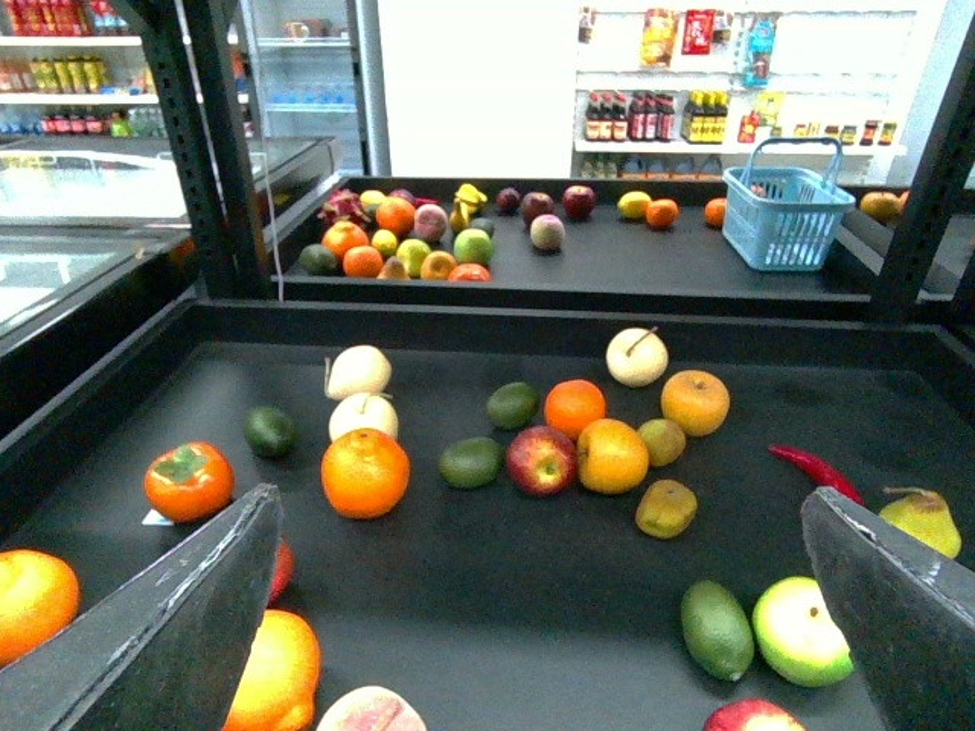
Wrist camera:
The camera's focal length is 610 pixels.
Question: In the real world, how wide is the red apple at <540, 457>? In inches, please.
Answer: 3.2

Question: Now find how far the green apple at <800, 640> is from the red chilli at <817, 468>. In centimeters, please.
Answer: 30.2

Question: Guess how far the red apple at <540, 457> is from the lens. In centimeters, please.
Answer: 68.9

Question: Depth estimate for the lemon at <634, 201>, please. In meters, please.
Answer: 1.806

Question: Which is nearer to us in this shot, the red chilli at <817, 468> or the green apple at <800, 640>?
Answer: green apple

